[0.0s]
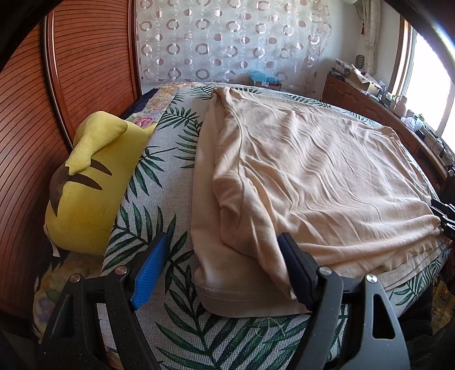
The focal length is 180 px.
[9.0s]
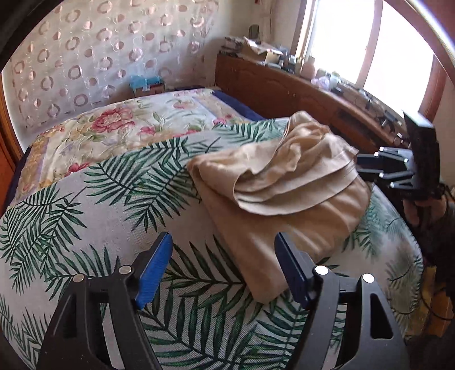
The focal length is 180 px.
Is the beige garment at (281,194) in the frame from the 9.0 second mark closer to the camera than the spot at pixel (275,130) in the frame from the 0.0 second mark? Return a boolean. True
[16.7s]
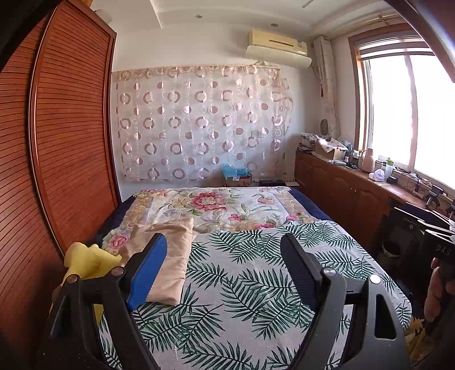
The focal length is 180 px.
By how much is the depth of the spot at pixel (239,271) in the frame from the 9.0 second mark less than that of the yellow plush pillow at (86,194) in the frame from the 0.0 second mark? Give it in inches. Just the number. 3.9
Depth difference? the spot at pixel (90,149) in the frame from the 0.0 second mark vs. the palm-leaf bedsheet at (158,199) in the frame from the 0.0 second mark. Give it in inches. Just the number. 5.5
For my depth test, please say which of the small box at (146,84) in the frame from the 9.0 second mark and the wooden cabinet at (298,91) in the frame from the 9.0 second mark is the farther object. small box
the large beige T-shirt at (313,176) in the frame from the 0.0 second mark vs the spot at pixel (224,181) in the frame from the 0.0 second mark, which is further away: large beige T-shirt at (313,176) in the frame from the 0.0 second mark
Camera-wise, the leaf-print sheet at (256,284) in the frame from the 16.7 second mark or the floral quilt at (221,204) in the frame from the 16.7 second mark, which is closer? leaf-print sheet
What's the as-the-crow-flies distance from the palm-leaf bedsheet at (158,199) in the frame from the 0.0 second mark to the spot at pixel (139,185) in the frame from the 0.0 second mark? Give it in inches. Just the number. 1.1
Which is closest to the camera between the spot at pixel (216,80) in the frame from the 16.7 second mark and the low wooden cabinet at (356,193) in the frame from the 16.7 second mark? low wooden cabinet at (356,193) in the frame from the 16.7 second mark
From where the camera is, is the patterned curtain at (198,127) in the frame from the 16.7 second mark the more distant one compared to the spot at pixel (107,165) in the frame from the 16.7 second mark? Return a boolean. True
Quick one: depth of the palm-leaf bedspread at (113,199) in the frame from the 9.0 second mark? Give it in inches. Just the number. 6.7
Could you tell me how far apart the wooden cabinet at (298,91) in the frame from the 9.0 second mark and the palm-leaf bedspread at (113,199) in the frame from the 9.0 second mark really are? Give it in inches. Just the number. 54.9
